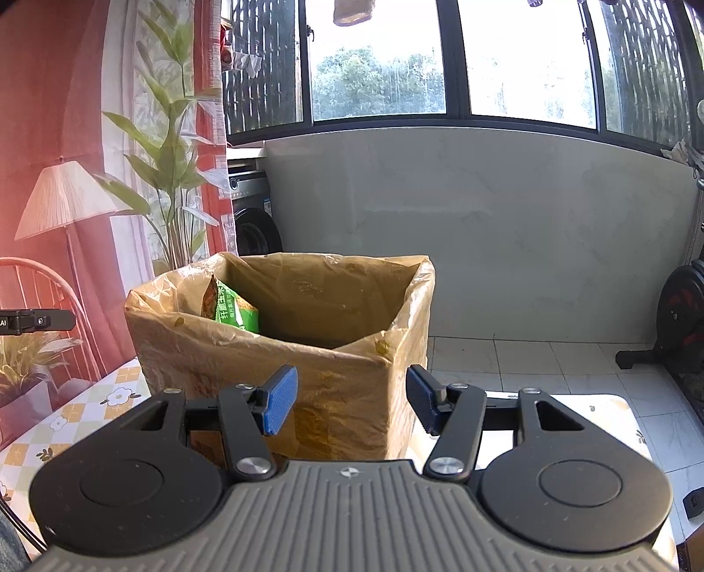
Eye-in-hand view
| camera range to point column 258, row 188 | 1.39 m. |
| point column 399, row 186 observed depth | 1.35 m. |
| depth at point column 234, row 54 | 1.24 m. |
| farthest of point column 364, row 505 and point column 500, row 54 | Point column 500, row 54. |
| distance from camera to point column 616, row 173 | 1.02 m. |
